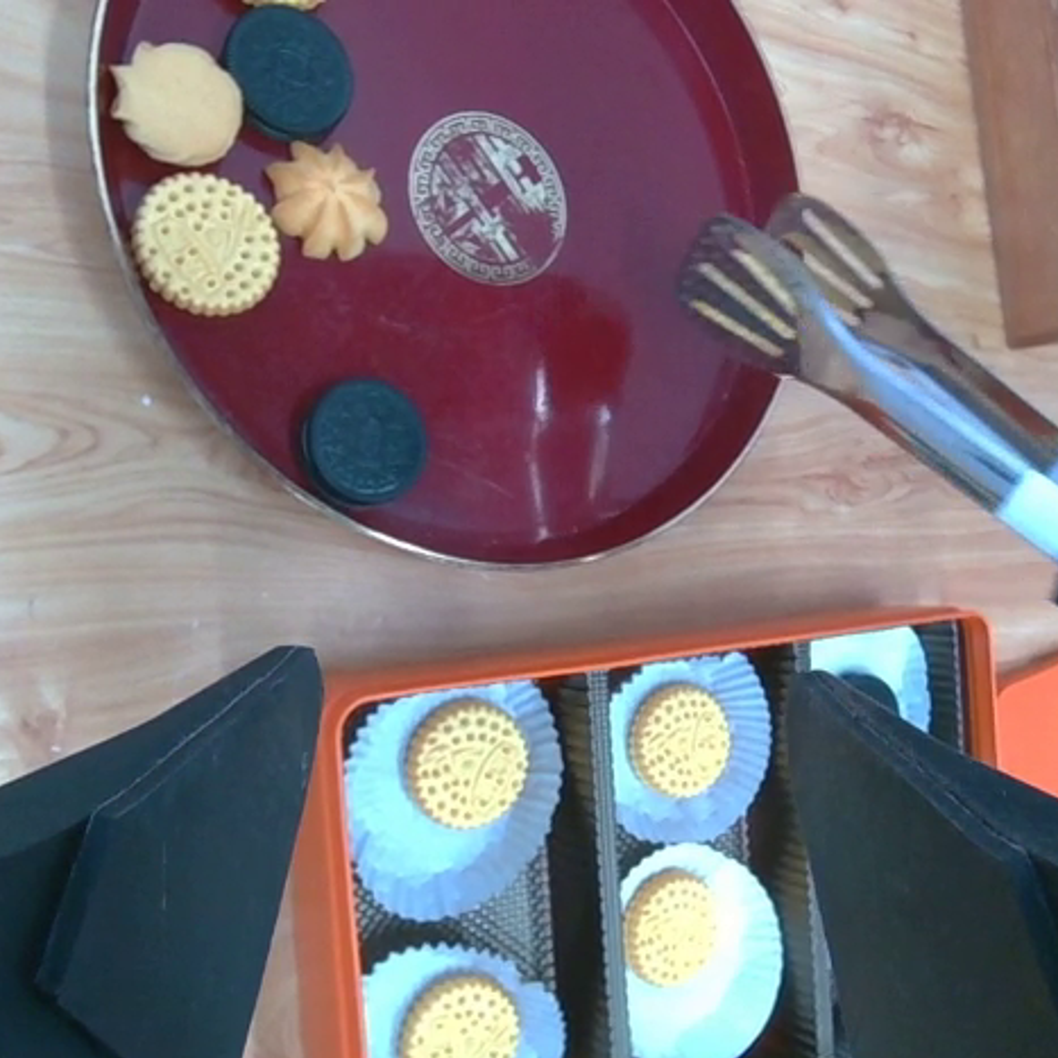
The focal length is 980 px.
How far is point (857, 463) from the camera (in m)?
0.502
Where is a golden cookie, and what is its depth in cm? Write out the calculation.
Pixel: (205, 232)
Opposite edges: (176, 303), (235, 186)
Apparent size = sqrt((235 - 176)^2 + (303 - 186)^2) = 131 px
Actual size: about 4.6 cm
Depth = focal length * actual size / apparent size = 980 * 4.6 / 131 = 34.4 cm
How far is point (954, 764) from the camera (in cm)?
10.2
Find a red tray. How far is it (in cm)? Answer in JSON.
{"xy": [592, 408], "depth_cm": 41.9}
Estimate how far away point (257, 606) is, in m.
0.351
